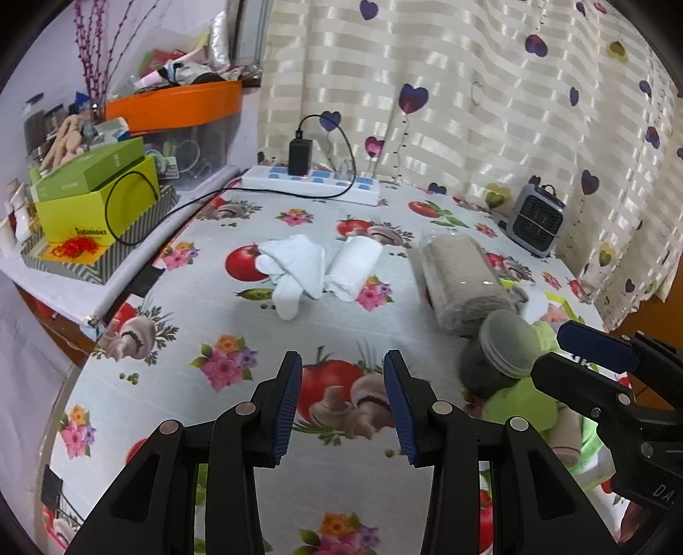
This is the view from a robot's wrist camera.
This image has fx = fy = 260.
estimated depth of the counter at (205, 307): 24.4 centimetres.
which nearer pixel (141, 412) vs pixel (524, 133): Pixel (141, 412).
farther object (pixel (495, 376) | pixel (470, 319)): Pixel (470, 319).
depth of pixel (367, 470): 16.1 centimetres.
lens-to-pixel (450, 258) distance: 26.6 centimetres.
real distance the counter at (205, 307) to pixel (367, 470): 21.3 centimetres.
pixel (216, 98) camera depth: 33.6 centimetres.
